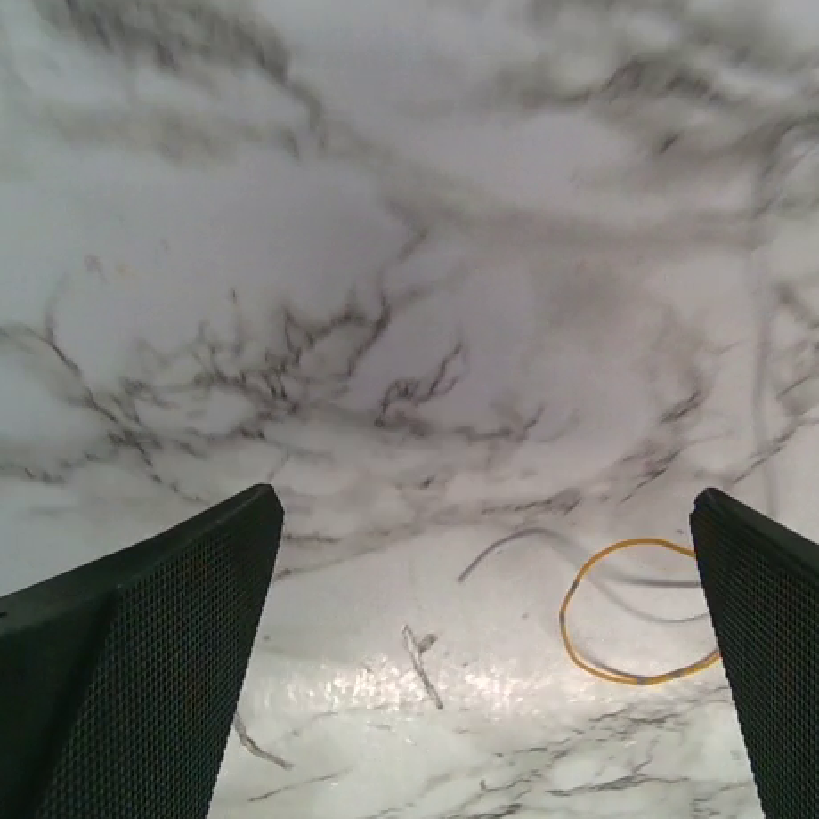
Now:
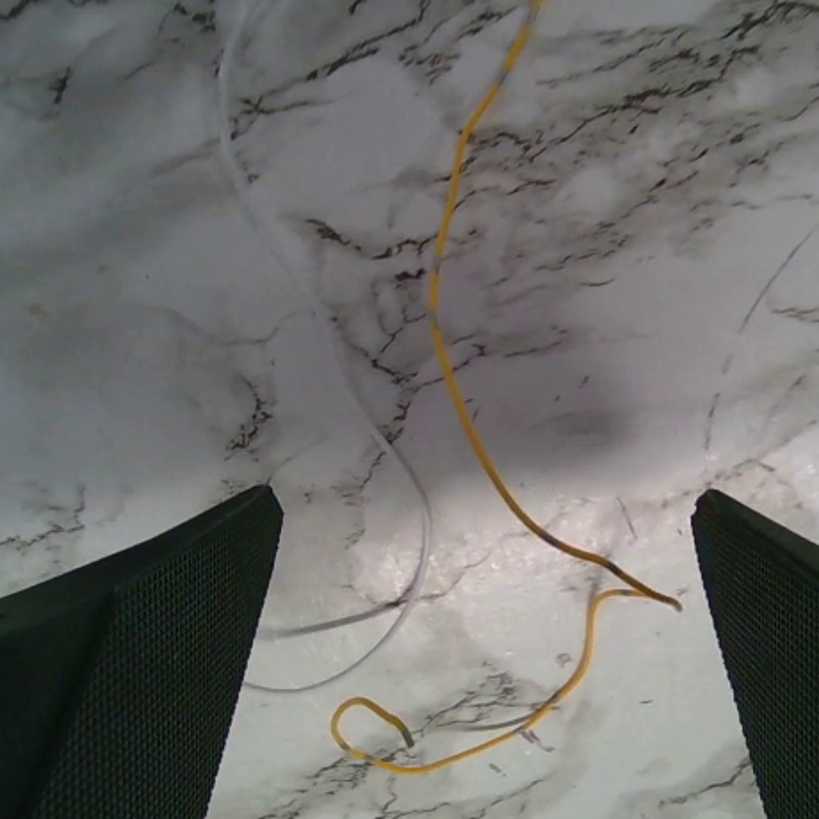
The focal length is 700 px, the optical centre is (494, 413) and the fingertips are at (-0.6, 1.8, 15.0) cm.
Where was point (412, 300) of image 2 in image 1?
out of view
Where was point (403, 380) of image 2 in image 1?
[792, 414]
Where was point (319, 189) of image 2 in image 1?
[794, 269]
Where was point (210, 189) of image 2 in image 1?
[729, 241]
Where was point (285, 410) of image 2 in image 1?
[711, 404]
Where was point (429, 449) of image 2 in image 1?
[791, 470]
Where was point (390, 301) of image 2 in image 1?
[807, 358]
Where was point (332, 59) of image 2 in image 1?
out of view
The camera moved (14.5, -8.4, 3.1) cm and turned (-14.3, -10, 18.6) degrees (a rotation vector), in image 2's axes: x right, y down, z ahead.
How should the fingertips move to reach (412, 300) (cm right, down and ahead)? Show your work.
Same point in image 1: out of view, so can't triangulate
Depth ≈ 16.4 cm
Right of the camera = (x − centre x) × depth / focal length = (412 − 494) × 16.4 / 700 = -1.9 cm
Down from the camera = (y − centre y) × depth / focal length = (300 − 413) × 16.4 / 700 = -2.6 cm
From the fingertips = (right, down, depth) − fingertips = (-1.9, -2.6, 16.4) − (-0.6, 1.8, 15.0) = (-1.3, -4.4, 1.4) cm
Is that point where the fingertips would close? no
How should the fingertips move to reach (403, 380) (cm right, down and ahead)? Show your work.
Same point in image 1: (792, 414)
Lens distortion: small
Without the rotation = (792, 414) rotated by (14.3, 10, -18.6) degrees = (920, 96)
Disparity in x = 920 − 403 = 517 px
Pixels from centre = 920 − 494 = 426 px
Depth = (focal length × move right − pixels from centre × move ahead) / disparity = (700 × 14.5 − 426 × 3.1) / 517 = (10150 − 1320.6) / 517 = 8829.4 / 517 = 17.1 cm
Right of the camera = (x − centre x) × depth / focal length = (403 − 494) × 17.1 / 700 = -2.2 cm
Down from the camera = (y − centre y) × depth / focal length = (380 − 413) × 17.1 / 700 = -0.8 cm
From the fingertips = (right, down, depth) − fingertips = (-2.2, -0.8, 17.1) − (-0.6, 1.8, 15.0) = (-1.6, -2.6, 2.1) cm
Is that point where the fingertips would close? no
